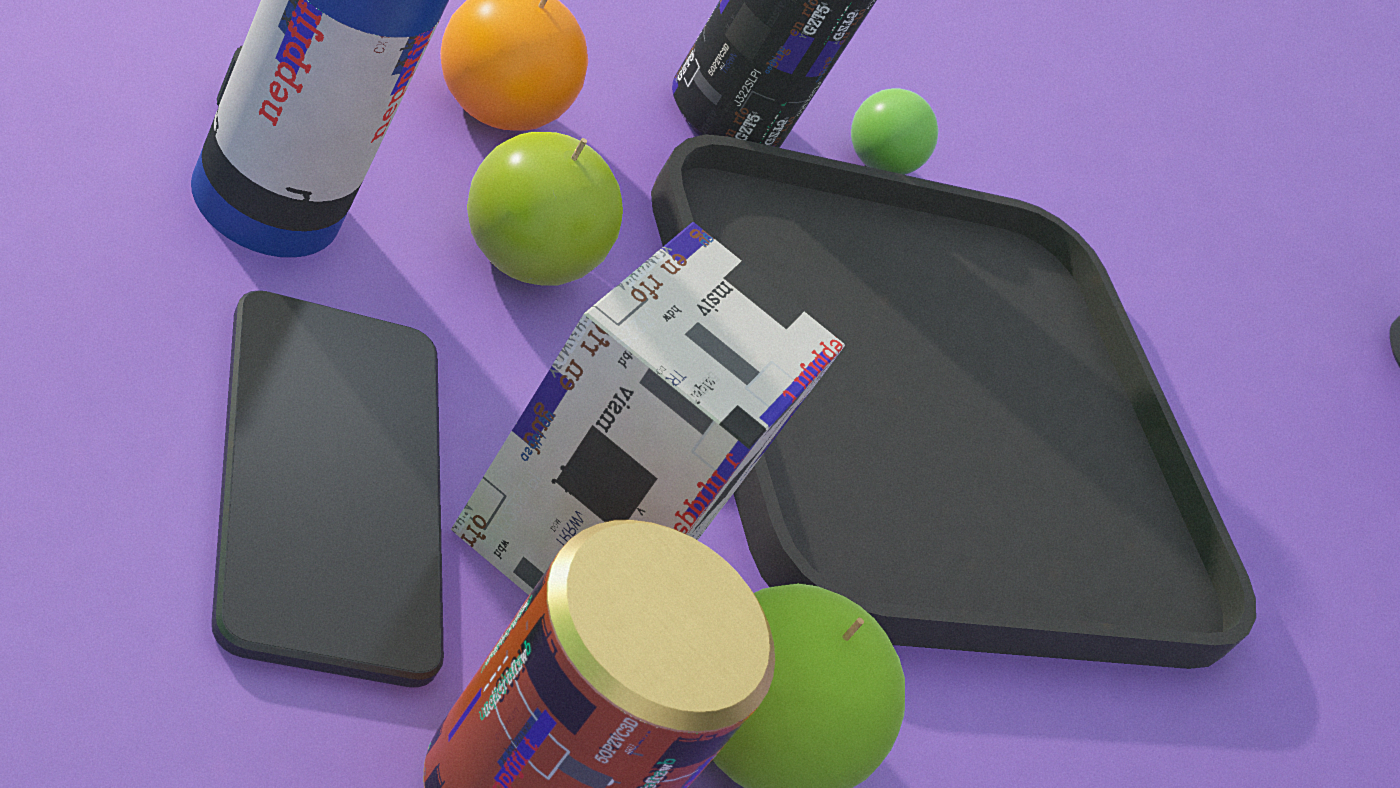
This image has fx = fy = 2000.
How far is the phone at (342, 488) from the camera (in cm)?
71.2
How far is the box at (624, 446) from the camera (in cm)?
70.9
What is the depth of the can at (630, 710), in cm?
58.7
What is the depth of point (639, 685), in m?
0.564
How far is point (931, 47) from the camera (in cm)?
110.2
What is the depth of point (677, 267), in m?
0.677
